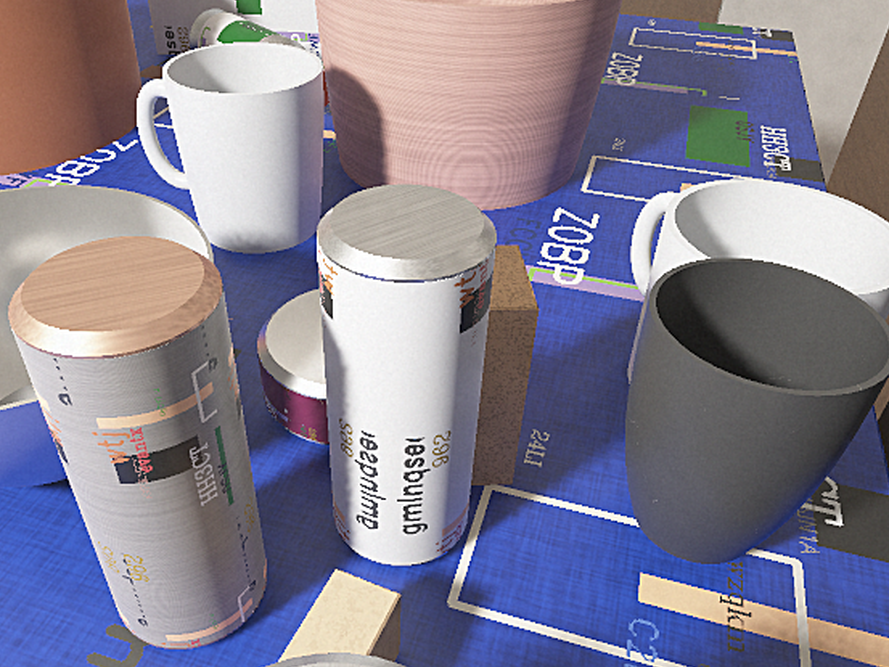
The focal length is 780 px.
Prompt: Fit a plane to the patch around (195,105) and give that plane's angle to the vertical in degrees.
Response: 1°.

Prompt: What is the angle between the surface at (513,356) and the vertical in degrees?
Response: 0°.

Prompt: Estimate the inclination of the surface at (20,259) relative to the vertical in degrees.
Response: 24°.

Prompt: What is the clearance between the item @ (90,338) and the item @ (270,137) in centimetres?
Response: 20.4 centimetres.

